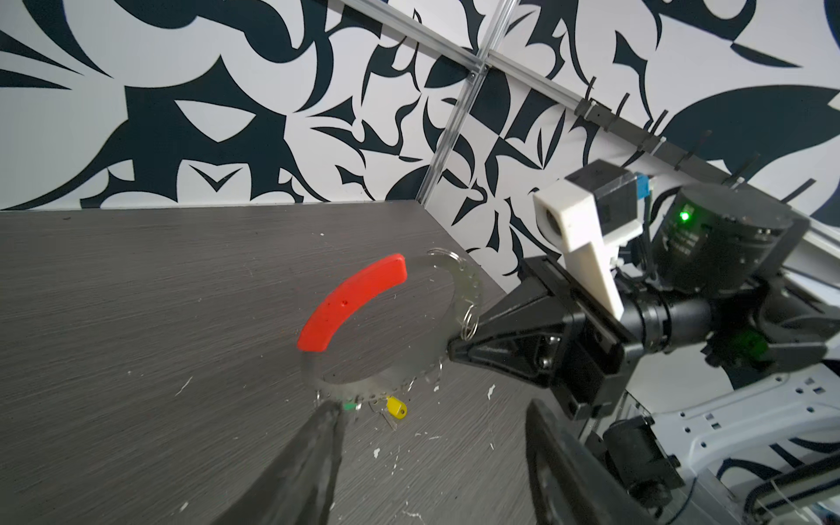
fingertip distance (the yellow key):
38 centimetres
